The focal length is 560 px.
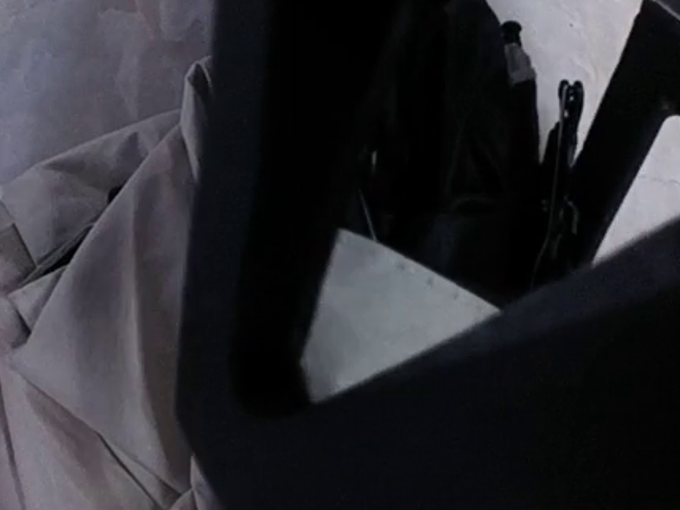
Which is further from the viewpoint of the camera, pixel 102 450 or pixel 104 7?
pixel 104 7

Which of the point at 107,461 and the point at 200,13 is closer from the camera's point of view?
the point at 107,461

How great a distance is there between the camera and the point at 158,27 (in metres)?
0.124

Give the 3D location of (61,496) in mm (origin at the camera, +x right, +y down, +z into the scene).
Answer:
(-55, 46, 93)

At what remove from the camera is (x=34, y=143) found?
112mm

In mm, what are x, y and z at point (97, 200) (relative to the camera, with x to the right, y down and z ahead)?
(-49, -11, 107)

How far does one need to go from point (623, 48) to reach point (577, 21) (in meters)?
0.018

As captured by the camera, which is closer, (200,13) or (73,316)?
(73,316)

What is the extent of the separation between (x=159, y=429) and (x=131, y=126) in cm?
6.5

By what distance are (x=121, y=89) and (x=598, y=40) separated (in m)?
0.139

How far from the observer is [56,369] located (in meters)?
0.095

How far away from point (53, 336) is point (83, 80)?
0.060 meters

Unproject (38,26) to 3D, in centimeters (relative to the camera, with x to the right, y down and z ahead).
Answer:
(-7.5, -5.6, 11.8)

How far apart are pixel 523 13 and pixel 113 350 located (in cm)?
14.1

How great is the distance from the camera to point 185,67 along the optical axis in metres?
0.123

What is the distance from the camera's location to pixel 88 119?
0.380 ft

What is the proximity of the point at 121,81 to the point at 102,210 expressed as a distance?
3.4cm

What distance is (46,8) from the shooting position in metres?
0.119

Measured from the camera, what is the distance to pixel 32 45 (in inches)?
4.58

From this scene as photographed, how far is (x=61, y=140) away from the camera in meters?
0.114

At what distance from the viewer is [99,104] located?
0.117m
